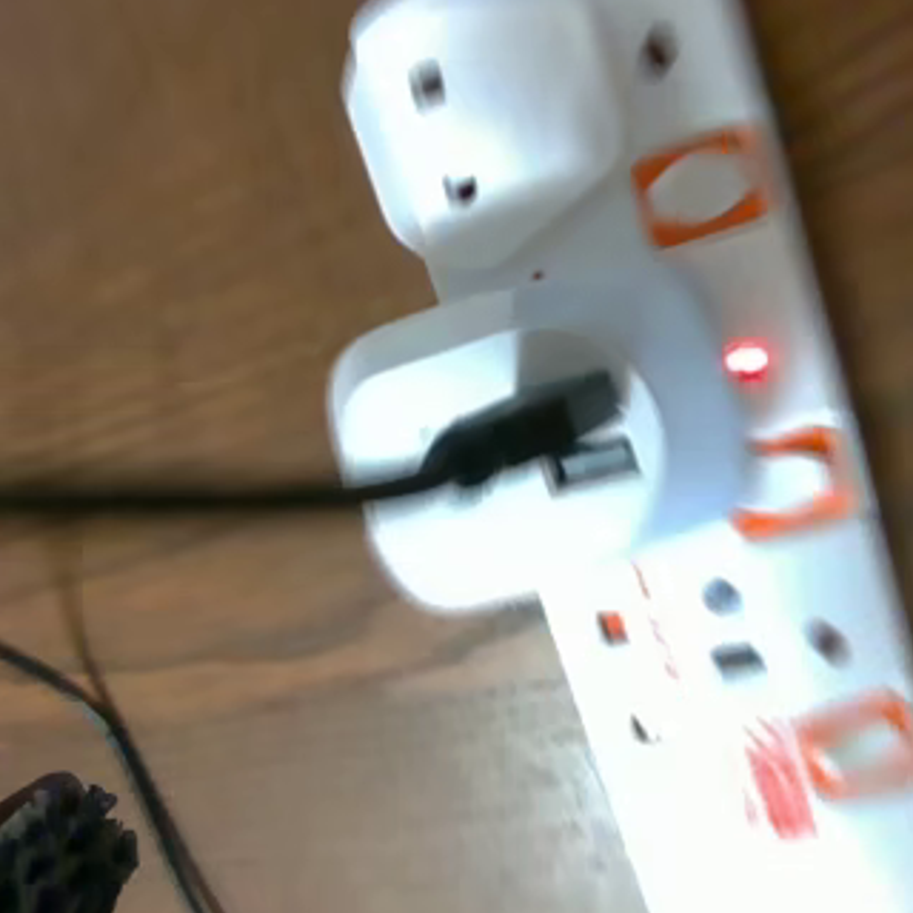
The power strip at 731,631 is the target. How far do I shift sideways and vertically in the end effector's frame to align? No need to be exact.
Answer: right by 4 centimetres and down by 3 centimetres
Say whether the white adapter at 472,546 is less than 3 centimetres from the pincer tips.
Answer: no
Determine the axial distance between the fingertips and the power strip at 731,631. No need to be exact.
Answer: 8 centimetres
